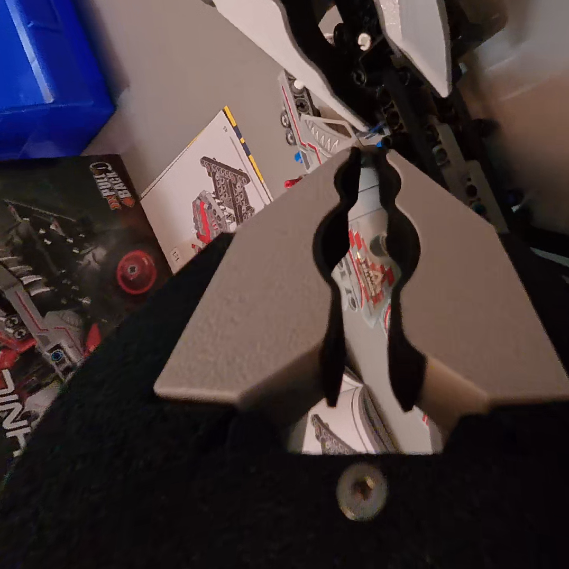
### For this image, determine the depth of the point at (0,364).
Approximately 28.2 centimetres.

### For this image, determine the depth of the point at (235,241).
Approximately 9.7 centimetres.

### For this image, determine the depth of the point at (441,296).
Approximately 7.9 centimetres.

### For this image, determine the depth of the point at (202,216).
Approximately 31.8 centimetres.

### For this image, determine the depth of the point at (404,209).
Approximately 9.9 centimetres.

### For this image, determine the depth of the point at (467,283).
Approximately 8.0 centimetres.

